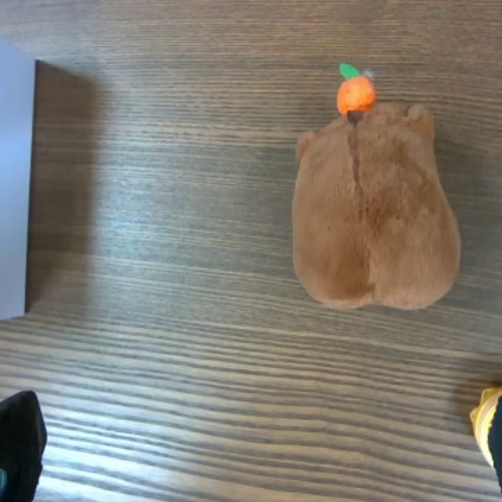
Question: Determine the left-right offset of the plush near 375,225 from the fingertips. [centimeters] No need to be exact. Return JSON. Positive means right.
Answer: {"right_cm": 5}

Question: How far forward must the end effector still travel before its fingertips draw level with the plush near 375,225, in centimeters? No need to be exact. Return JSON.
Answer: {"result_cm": 11}

